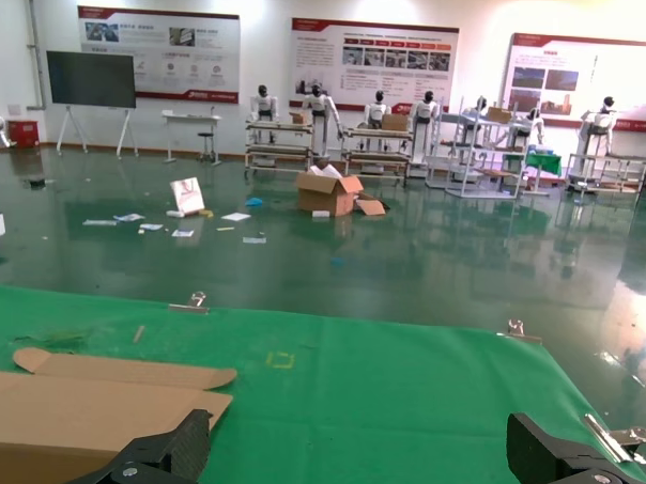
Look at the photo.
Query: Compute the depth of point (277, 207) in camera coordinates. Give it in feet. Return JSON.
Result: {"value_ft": 16.3}
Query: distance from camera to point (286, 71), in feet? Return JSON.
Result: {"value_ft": 25.2}
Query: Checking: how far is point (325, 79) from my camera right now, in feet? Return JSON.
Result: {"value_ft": 25.2}
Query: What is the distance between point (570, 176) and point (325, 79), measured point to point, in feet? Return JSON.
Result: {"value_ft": 15.3}
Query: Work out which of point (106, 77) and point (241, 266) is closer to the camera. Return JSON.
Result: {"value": "point (241, 266)"}
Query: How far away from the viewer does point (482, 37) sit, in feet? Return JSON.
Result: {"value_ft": 23.2}
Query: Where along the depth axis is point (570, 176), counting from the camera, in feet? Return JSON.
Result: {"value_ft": 23.4}
